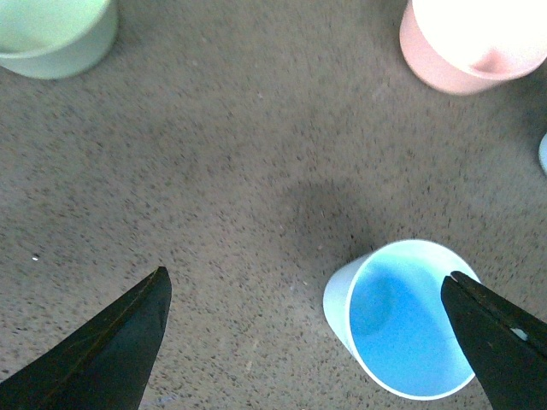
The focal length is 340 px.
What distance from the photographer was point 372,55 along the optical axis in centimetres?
29.9

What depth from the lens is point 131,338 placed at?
0.078 metres

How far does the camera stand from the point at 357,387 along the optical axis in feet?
0.767

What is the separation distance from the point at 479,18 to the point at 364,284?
0.848ft

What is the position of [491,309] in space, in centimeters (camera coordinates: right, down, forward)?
(5.2, 2.4, 8.1)

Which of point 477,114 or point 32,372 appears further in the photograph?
point 477,114

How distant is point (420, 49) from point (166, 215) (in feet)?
0.770

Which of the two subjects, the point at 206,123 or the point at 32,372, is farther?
the point at 206,123

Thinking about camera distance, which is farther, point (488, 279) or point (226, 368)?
point (488, 279)

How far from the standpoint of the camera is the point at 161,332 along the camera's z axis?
9.4 centimetres

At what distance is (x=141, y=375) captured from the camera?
85 mm

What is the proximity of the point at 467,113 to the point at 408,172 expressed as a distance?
83 mm

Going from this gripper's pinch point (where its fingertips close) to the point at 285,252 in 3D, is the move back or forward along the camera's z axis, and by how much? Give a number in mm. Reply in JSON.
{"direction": "forward", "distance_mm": 148}

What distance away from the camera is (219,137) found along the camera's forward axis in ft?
0.862

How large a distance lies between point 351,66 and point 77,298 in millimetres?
278

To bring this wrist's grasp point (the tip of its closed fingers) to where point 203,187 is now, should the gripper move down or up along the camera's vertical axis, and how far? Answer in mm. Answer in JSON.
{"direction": "up", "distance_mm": 38}

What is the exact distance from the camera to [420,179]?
27.6 cm

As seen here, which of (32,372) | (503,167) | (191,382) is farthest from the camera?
(503,167)

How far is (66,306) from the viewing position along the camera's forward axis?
0.222 metres

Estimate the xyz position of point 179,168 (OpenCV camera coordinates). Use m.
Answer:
(-0.069, -0.031, 0.253)

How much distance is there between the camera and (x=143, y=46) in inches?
10.71

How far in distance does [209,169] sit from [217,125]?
0.121 feet

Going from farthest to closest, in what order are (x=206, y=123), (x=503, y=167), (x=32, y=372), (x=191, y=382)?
(x=503, y=167) > (x=206, y=123) > (x=191, y=382) > (x=32, y=372)

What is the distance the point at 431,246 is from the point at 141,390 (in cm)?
14.1

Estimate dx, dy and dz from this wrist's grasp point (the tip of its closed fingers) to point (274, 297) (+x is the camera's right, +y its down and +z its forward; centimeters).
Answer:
(-0.8, 4.1, 13.9)

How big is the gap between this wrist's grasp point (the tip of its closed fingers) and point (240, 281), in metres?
0.145

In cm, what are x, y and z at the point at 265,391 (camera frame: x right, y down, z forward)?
(-0.5, 12.2, 22.7)
